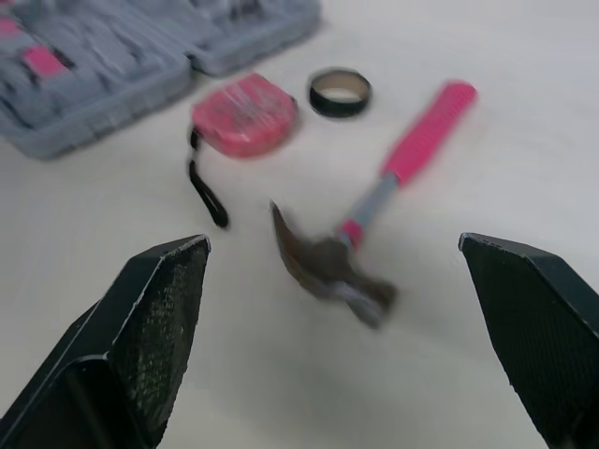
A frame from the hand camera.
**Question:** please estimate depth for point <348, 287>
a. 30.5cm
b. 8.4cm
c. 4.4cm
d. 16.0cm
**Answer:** d. 16.0cm

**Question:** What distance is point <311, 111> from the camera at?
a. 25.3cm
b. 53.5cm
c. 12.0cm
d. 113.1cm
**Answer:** a. 25.3cm

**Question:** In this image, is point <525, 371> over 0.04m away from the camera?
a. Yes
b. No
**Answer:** a. Yes

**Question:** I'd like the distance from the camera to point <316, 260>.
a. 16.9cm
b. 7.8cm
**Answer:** a. 16.9cm

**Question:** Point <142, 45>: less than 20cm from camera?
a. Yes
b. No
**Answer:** b. No

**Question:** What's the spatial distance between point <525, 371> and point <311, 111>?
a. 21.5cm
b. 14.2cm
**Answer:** a. 21.5cm

